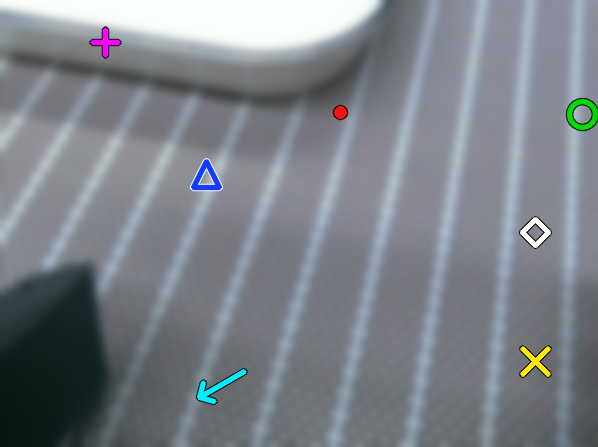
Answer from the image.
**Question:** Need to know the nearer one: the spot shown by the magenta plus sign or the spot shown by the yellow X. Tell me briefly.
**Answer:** The spot shown by the yellow X sits closer.

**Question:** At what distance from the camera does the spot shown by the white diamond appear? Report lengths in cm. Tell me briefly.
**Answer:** Somewhere near 10.9 cm.

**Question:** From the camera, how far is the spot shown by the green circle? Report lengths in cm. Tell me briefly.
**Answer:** Maybe 12.5 cm.

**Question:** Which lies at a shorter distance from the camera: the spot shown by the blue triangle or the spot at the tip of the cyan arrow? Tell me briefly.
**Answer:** The nearer one is the spot at the tip of the cyan arrow.

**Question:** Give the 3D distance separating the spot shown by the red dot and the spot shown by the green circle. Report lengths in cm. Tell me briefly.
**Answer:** It's about 5.8 cm.

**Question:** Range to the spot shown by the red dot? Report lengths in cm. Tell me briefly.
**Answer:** It's about 12.6 cm away.

